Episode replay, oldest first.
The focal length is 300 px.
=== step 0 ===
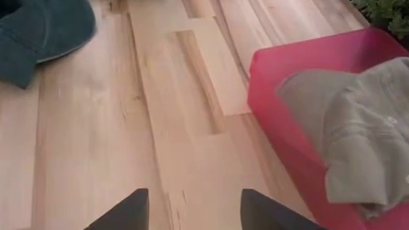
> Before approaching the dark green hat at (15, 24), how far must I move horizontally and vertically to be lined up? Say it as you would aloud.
Twenty-one centimetres to the left / seven centimetres up
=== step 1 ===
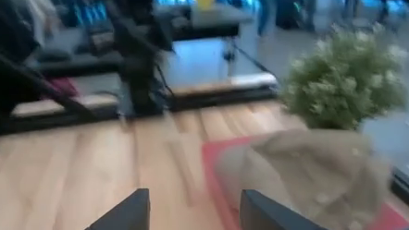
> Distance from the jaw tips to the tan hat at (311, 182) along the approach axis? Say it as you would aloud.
Twenty-three centimetres
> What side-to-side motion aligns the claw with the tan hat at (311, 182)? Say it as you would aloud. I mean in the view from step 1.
Sixteen centimetres to the right
